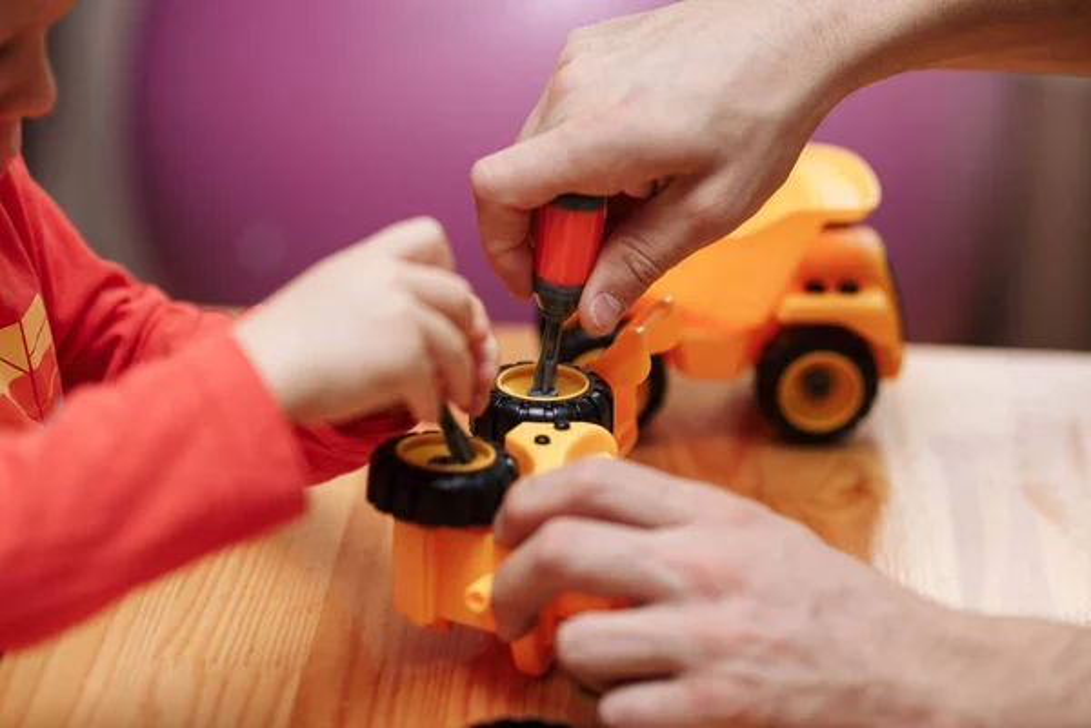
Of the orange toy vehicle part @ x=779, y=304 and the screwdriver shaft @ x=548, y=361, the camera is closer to the screwdriver shaft.
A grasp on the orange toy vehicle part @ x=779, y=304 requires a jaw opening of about ten centimetres.
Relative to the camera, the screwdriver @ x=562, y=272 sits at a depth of fifty-one centimetres.
